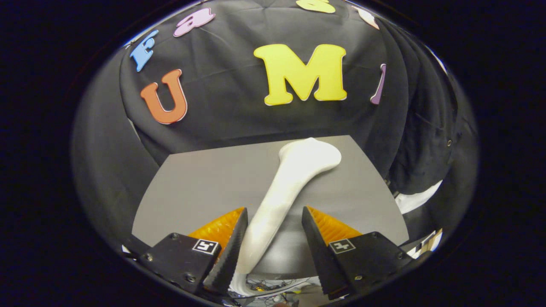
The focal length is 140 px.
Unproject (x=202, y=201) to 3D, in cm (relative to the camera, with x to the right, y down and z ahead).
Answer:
(-12.4, 8.7, 19.3)

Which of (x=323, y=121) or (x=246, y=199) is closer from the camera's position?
(x=246, y=199)

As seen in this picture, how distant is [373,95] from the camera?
47.2 centimetres

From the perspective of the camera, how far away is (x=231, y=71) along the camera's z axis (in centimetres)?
42.8

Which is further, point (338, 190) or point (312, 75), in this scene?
point (312, 75)

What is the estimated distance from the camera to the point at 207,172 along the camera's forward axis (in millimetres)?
254

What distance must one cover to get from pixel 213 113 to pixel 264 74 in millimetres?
308

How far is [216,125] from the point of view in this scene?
0.625 m

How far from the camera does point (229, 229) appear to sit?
0.094m

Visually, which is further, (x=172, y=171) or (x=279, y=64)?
(x=279, y=64)

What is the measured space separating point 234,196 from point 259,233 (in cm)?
10.5

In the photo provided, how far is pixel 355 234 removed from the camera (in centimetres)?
7.6

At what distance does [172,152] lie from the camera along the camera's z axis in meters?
0.702

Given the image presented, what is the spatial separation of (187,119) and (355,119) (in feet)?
2.790

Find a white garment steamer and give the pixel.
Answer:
(298, 166)

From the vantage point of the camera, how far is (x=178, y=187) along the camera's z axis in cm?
21.7

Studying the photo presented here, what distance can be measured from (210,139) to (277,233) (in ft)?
2.220

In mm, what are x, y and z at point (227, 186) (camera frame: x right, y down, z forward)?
(-84, 60, 219)

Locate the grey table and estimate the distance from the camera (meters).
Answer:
(196, 187), 0.218 meters
